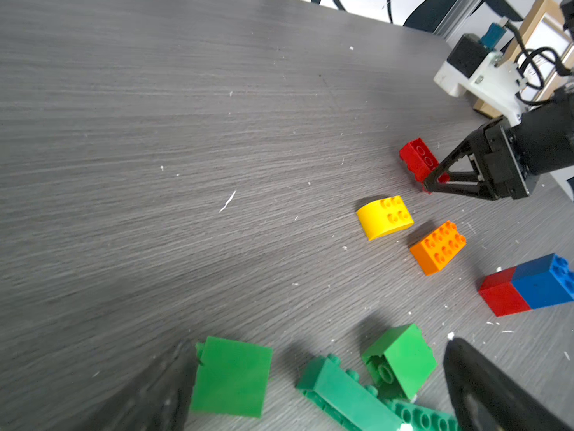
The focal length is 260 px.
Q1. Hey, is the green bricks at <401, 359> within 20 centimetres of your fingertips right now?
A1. Yes.

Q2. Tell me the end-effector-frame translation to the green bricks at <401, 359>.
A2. Right: 6.1 centimetres, down: 8.6 centimetres, forward: 5.8 centimetres.

